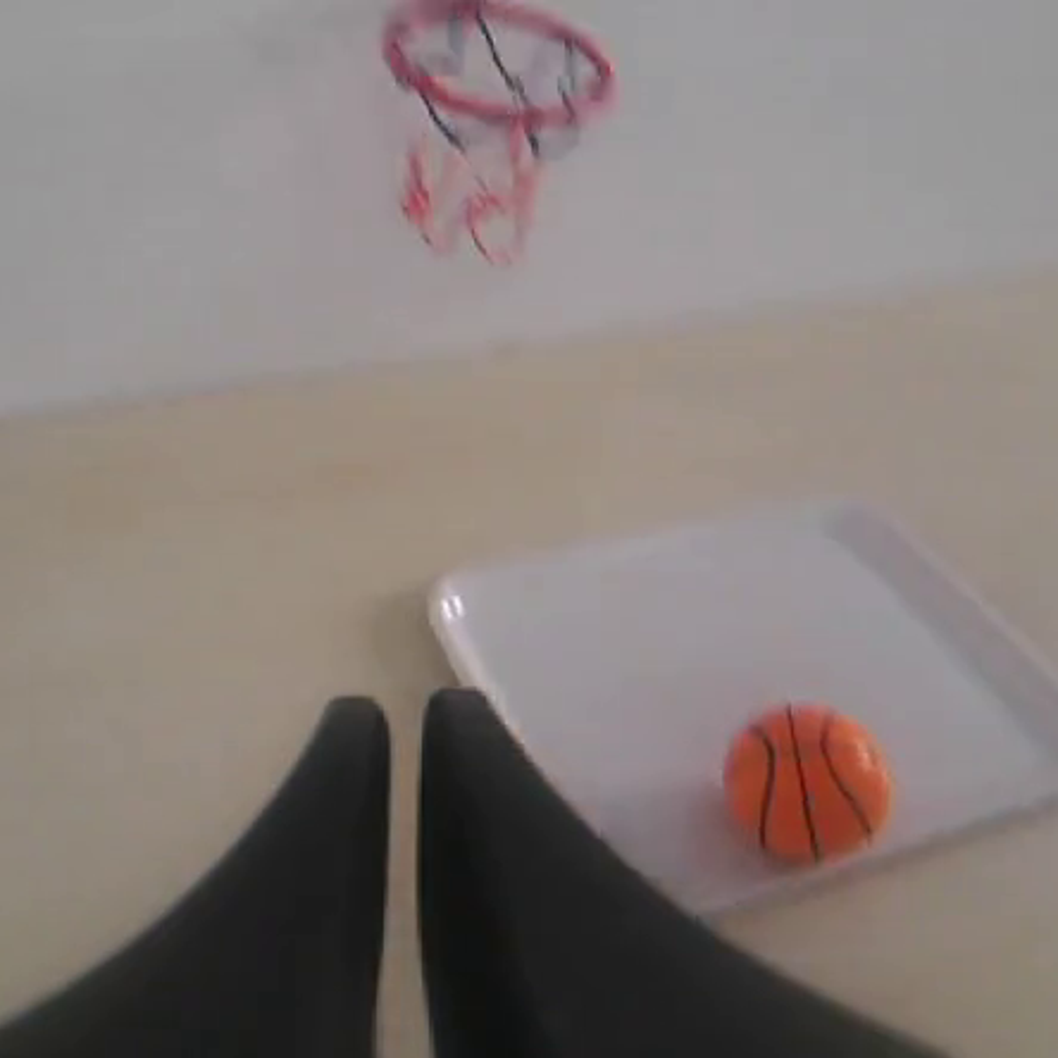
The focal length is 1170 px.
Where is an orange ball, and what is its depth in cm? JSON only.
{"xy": [808, 778], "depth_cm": 43.2}
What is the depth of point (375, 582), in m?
0.57
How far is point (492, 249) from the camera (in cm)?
67.1
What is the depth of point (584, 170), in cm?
65.4
